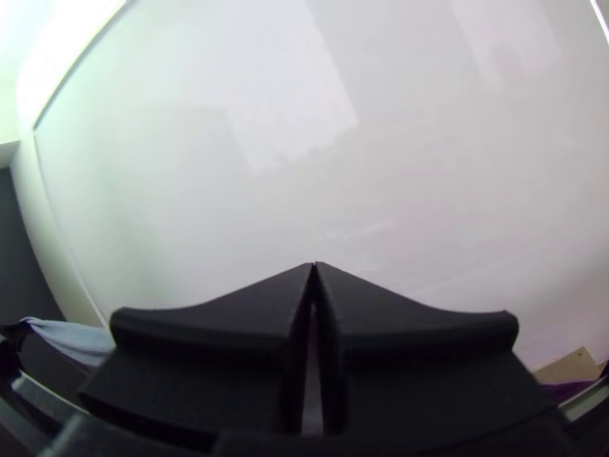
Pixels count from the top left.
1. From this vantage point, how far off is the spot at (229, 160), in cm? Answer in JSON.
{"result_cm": 59.5}
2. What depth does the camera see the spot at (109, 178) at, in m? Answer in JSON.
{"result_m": 0.715}
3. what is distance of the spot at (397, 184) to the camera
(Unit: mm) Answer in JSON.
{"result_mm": 528}
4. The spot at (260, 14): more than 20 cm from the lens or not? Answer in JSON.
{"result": true}
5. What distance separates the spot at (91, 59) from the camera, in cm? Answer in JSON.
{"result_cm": 61.2}
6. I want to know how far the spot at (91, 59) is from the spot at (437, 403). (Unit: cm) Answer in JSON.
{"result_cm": 105.2}
